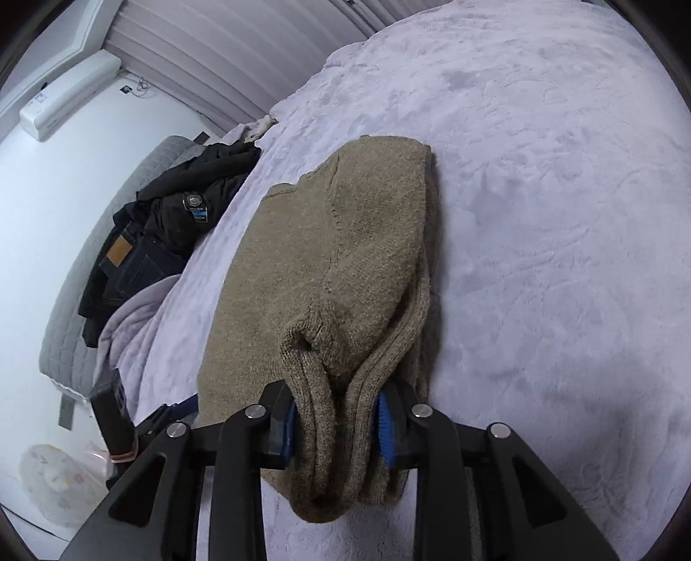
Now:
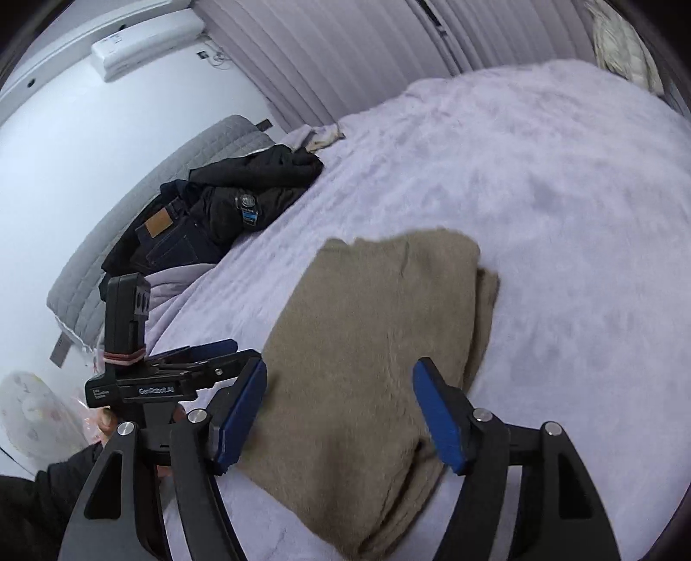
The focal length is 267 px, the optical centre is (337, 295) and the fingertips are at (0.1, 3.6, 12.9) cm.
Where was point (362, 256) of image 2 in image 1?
[303, 188]
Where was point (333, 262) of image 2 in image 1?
[276, 204]
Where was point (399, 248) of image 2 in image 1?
[332, 164]
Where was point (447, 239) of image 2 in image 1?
[374, 142]
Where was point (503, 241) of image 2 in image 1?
[428, 124]
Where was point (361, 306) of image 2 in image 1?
[303, 235]
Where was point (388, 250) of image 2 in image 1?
[323, 172]
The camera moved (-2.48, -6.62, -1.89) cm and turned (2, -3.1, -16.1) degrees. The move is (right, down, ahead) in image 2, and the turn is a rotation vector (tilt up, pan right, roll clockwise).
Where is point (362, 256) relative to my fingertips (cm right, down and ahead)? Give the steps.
Match in image 1: (303, 188)
Lens distortion: too large to triangulate
Depth ≈ 28.4 cm
Right of the camera = (x - centre x) · depth / focal length = (362 - 337) · 28.4 / 267 = 2.7 cm
Down from the camera = (y - centre y) · depth / focal length = (256 - 295) · 28.4 / 267 = -4.1 cm
Offset = (right, down, depth) - fingertips = (2.7, -4.1, 28.4) - (0.1, 3.6, 12.9) = (2.6, -7.7, 15.5) cm
Between the fingers? no
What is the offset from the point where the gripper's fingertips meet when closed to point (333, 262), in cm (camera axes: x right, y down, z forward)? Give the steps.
Match in image 1: (276, 204)
Lens distortion: too large to triangulate
Depth ≈ 30.4 cm
Right of the camera = (x - centre x) · depth / focal length = (333 - 337) · 30.4 / 267 = -0.5 cm
Down from the camera = (y - centre y) · depth / focal length = (262 - 295) · 30.4 / 267 = -3.8 cm
Offset = (right, down, depth) - fingertips = (-0.5, -3.8, 30.4) - (0.1, 3.6, 12.9) = (-0.6, -7.4, 17.5) cm
Between the fingers? no
